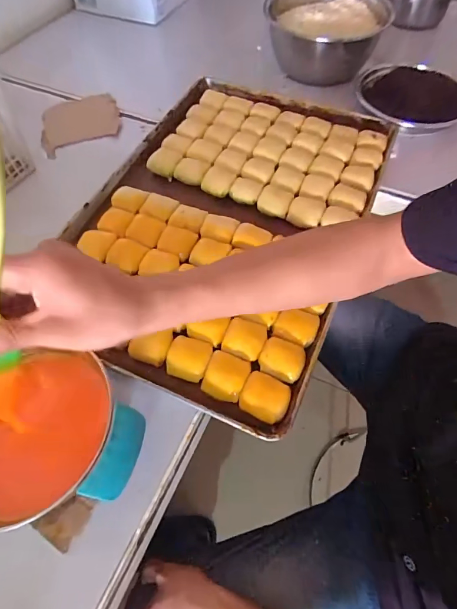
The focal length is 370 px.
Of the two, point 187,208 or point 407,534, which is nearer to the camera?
point 407,534

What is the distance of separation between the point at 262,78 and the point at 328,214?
0.91m

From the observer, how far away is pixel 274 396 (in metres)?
0.41

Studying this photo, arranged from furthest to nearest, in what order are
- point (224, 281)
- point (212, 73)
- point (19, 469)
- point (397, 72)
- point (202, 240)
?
point (212, 73) → point (397, 72) → point (202, 240) → point (19, 469) → point (224, 281)

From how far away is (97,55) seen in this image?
3.311 ft

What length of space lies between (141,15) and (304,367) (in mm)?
952

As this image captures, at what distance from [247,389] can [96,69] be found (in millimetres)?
1068

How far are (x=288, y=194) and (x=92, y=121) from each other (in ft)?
1.37

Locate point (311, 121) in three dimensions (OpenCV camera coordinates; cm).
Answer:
(15.0, -33.2, 66.0)

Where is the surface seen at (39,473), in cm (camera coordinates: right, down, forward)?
(-17.1, 15.3, 33.6)

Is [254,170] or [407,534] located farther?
[254,170]

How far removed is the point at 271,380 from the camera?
0.42 meters

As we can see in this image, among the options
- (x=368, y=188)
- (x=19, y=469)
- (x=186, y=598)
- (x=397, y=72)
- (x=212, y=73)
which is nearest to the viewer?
(x=19, y=469)

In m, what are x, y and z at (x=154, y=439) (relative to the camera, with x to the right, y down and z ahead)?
(-0.082, 0.148, 0.407)

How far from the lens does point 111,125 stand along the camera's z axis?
0.71m

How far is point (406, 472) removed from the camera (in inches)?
17.41

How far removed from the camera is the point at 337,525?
438 millimetres

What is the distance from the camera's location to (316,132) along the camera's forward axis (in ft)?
2.12

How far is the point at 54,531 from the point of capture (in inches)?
14.43

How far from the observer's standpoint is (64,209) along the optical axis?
0.71m

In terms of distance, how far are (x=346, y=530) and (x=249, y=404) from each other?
0.19 metres

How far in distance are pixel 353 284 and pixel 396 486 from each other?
26.4 cm

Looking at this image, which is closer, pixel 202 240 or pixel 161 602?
pixel 161 602
